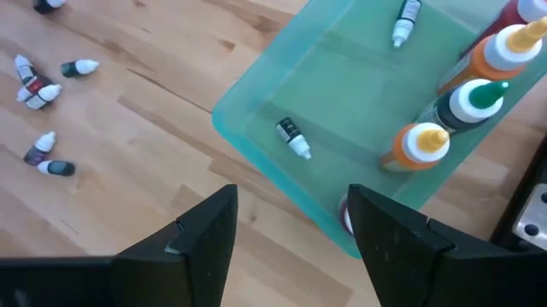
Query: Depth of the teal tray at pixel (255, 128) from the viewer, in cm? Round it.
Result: Around 32cm
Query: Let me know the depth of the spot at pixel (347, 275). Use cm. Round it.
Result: Around 28cm
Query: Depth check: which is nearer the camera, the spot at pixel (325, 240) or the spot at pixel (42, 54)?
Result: The spot at pixel (325, 240)
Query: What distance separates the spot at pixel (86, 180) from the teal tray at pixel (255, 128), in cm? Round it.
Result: Around 23cm
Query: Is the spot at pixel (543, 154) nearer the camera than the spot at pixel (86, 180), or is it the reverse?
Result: The spot at pixel (543, 154)
